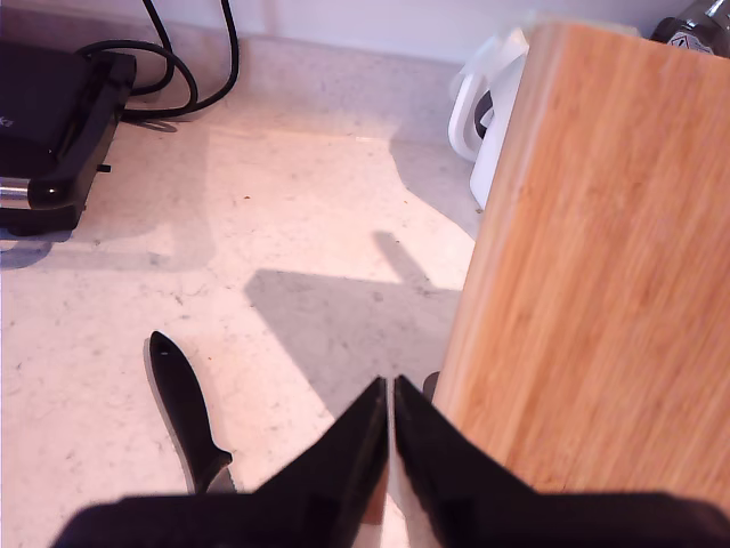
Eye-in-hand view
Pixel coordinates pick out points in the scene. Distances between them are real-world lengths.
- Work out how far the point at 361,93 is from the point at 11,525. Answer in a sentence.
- My estimate is 53.2 cm.
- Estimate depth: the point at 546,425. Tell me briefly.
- About 29.0 cm.
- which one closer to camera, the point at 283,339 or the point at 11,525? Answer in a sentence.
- That's the point at 11,525.
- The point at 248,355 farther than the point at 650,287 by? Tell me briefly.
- Roughly 11.9 cm farther from the camera.
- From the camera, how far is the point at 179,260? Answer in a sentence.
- It's about 43.5 cm away.
